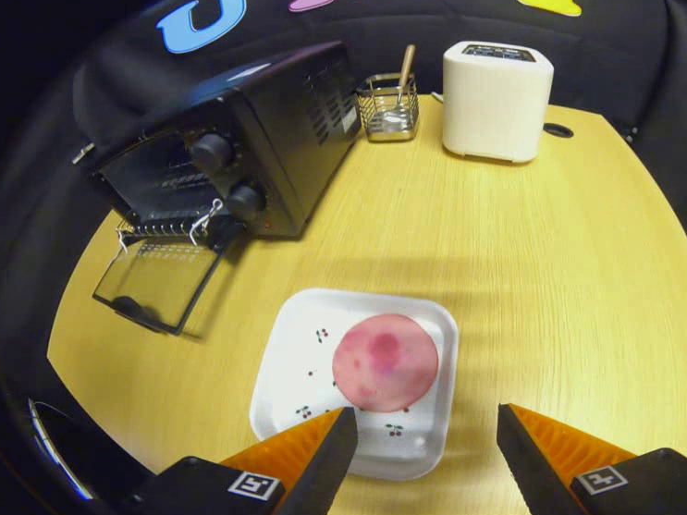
the white plate depth estimate (cm):
23.8
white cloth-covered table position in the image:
Not found
can see the white appliance:
Yes
the toaster oven at pixel x=235, y=153 depth estimate (cm):
23.3
estimated depth of pixel x=279, y=119 (cm):
24.9
pink food (x, y):
x=384, y=361
